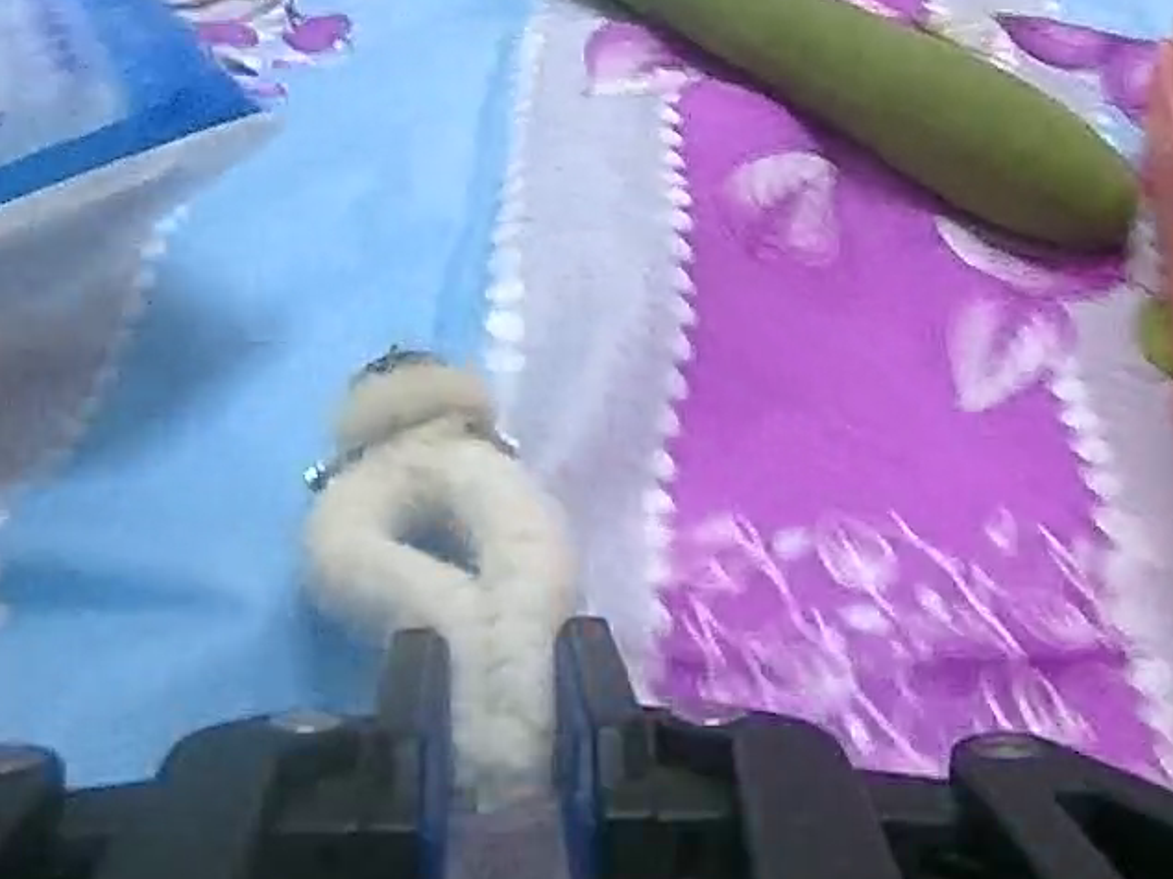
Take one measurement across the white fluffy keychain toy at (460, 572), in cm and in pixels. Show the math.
True span ≈ 2.9 cm
Edge pixels: (359, 630), (560, 516)
Span in pixels = √((560 - 359)² + (630 - 516)²) = 231 px
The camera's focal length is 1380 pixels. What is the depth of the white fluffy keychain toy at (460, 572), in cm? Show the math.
Distance from the camera = focal length · true span / span in pixels = 1380 · 2.9 / 231 = 17.3 cm
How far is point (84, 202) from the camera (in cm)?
20.8
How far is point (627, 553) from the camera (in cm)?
22.5
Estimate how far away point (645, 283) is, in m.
0.284
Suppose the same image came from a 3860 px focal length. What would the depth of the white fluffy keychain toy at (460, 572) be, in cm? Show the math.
Distance from the camera = focal length · true span / span in pixels = 3860 · 2.9 / 231 = 48.5 cm
